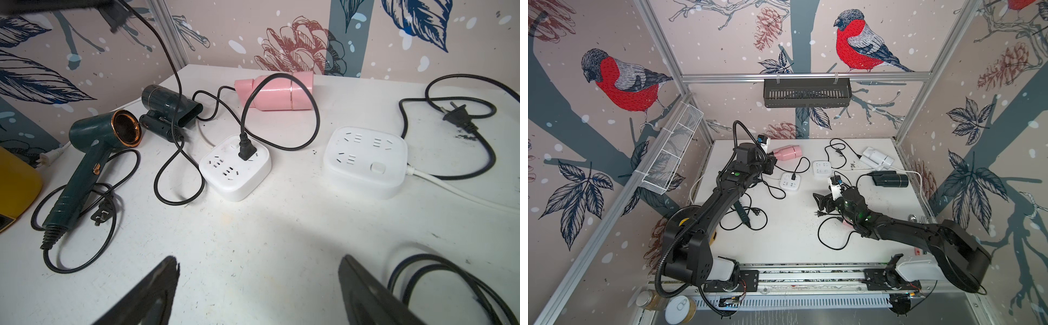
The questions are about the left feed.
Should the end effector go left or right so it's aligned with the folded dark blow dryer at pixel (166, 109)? left
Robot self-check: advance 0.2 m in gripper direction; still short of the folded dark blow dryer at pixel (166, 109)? Yes
